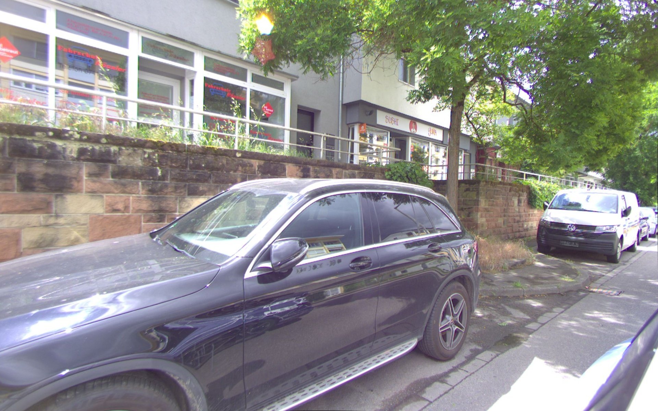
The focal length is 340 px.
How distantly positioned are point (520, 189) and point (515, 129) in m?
1.94

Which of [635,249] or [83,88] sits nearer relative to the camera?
[83,88]

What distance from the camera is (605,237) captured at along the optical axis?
28.6 ft

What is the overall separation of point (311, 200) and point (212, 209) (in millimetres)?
1230

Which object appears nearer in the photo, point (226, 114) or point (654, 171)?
point (226, 114)

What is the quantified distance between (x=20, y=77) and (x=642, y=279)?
10282 millimetres

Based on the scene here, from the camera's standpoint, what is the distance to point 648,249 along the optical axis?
37.6ft

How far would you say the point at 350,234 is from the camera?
405 cm

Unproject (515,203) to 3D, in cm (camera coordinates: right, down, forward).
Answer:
(621, 7, 1104)

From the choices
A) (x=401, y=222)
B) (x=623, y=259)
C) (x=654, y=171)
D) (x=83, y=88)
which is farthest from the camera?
(x=654, y=171)

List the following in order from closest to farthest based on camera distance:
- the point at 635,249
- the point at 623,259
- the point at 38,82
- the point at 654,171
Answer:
the point at 38,82
the point at 623,259
the point at 635,249
the point at 654,171

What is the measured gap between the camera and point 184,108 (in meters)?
4.23

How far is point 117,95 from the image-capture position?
13.6 feet

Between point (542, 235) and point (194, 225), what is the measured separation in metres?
10.0

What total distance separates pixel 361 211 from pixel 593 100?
509 cm

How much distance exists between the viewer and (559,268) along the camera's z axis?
22.7 ft

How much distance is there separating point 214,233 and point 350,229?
1.52 meters

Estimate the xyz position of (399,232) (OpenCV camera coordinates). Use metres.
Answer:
(0.71, 0.28, 3.22)

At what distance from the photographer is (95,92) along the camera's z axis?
12.0 ft

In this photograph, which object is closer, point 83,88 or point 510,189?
point 83,88

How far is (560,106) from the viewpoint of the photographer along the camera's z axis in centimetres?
563

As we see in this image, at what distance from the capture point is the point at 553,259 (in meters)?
7.91

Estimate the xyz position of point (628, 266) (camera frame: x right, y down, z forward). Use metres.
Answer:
(7.32, 1.52, 8.21)
